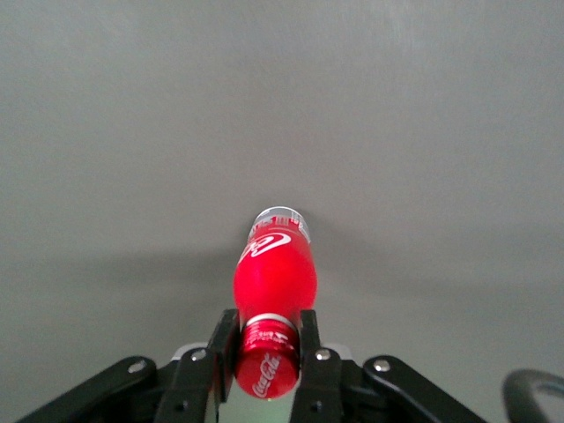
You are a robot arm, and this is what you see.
**Between the coke bottle and the surface at (492, 378), which is at greater depth? Not visible? Then just say "absent".**
Probably the surface at (492, 378).

**What distance is the surface at (159, 199) from the camera at in inches?**
12.8 inches or so.

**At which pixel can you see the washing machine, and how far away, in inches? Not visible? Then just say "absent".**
absent

**Is the surface at (291, 242) farther from the camera than the surface at (94, 86), or is it the other way around?**
Probably the surface at (94, 86).

